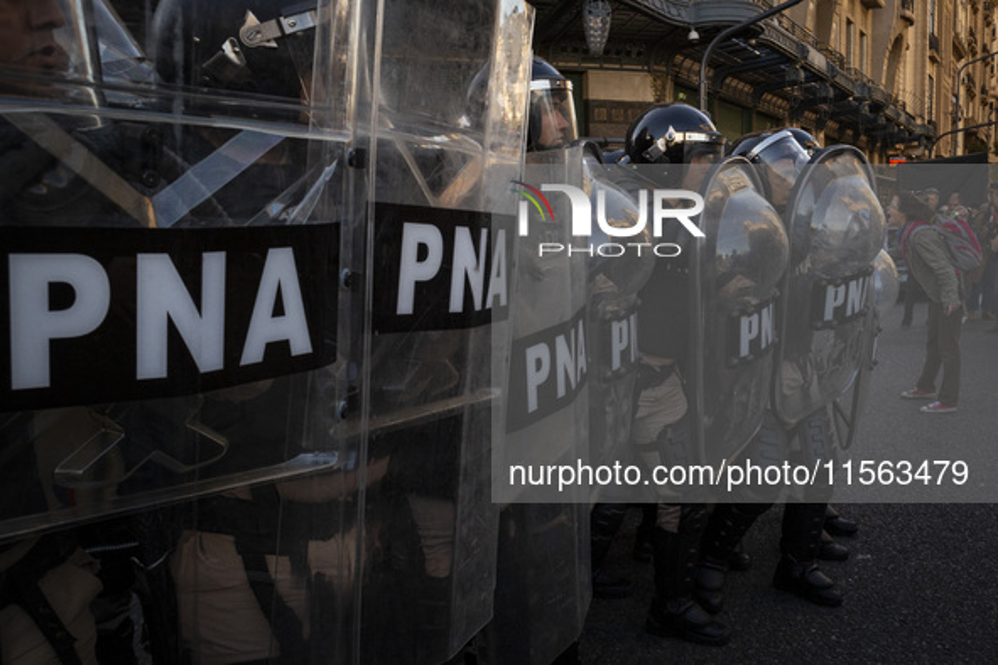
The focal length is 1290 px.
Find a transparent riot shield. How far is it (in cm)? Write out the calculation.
Position in the image: (613, 308)
Opposite edges: (607, 497), (617, 166)
Size in the image = sqrt((617 - 607)^2 + (497 - 166)^2) = 331 px
Real size ≈ 96.3 cm
Distance = focal length * real size / size in the image = 1290 * 96.3 / 331 = 375.3 cm
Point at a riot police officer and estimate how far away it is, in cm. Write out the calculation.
Position in the image: (664, 372)
Opposite edges: (669, 108), (674, 635)
Size in the image = sqrt((674 - 669)^2 + (635 - 108)^2) = 527 px
Real size ≈ 164.9 cm
Distance = focal length * real size / size in the image = 1290 * 164.9 / 527 = 403.6 cm
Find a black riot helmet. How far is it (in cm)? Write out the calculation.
Position in the image: (672, 137)
Opposite edges: (627, 137), (723, 135)
Size in the image = sqrt((723 - 627)^2 + (137 - 135)^2) = 96 px
Real size ≈ 33.3 cm
Distance = focal length * real size / size in the image = 1290 * 33.3 / 96 = 447.5 cm
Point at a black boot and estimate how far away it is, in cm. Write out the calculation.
Position in the image: (681, 584)
Opposite edges: (683, 508), (688, 640)
Size in the image = sqrt((688 - 683)^2 + (640 - 508)^2) = 132 px
Real size ≈ 41.5 cm
Distance = focal length * real size / size in the image = 1290 * 41.5 / 132 = 405.6 cm
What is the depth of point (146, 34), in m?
2.326
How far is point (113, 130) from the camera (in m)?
2.278
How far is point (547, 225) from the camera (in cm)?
310.6
